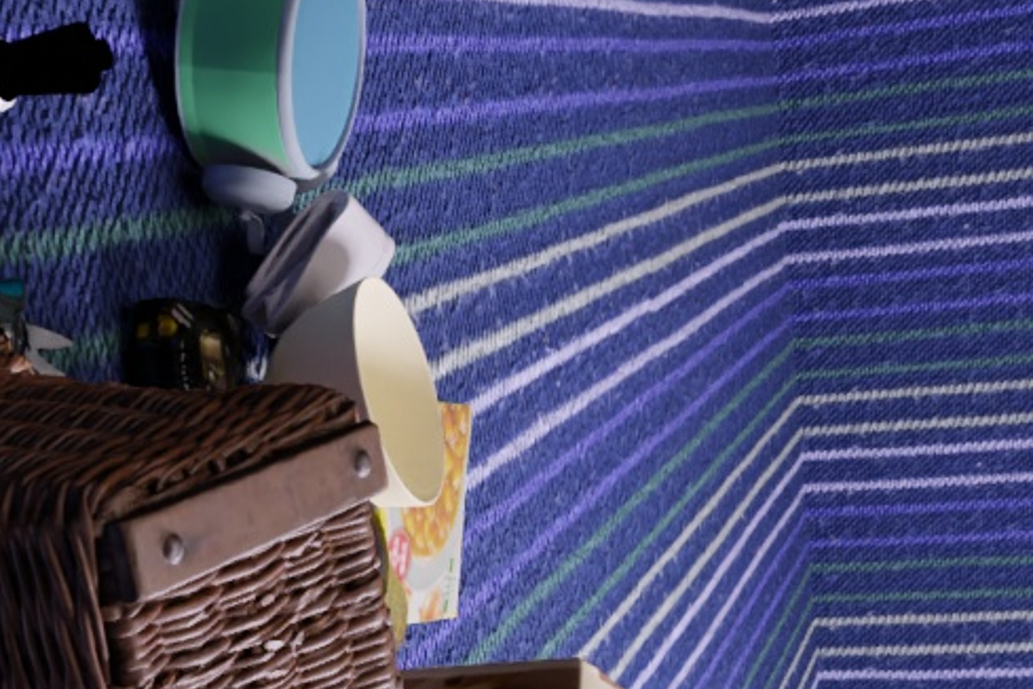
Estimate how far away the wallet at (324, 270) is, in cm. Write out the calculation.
Endpoints: (251, 323), (371, 215)
True size ≈ 8.5 cm
Apparent size = √((371 - 251)² + (323 - 215)²) = 161 px
Focal length ≈ 1940 px
Depth = focal length · true size / apparent size = 1940 · 8.5 / 161 = 102.4 cm
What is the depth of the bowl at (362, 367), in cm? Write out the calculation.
Endpoints: (288, 325), (440, 496)
True size ≈ 11.6 cm
Apparent size = √((440 - 288)² + (496 - 325)²) = 229 px
Depth = focal length · true size / apparent size = 1940 · 11.6 / 229 = 98.3 cm
